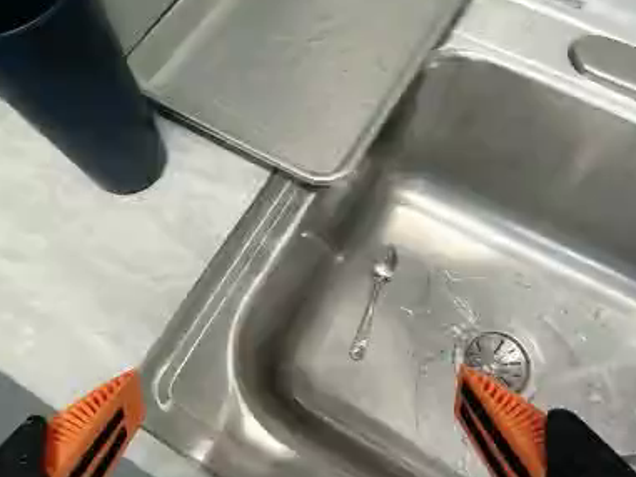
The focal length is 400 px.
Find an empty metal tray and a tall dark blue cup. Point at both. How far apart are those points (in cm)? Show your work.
Empty metal tray: pixel (291, 39), depth ≈ 38.1 cm
Tall dark blue cup: pixel (59, 59), depth ≈ 20.7 cm
Gap across the image ≈ 17.1 cm
Depth gap = 38.1 - 20.7 = 17.4 cm
Distance = sqrt(gap across the image^2 + depth gap^2) = sqrt(17.1^2 + 17.4^2) = 24.4 cm
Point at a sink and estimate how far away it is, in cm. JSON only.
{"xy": [548, 202], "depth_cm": 45.8}
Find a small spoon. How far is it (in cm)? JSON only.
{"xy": [374, 304], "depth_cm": 51.1}
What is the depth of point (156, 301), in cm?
31.9
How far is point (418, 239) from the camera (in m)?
0.522
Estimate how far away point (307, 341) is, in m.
0.501
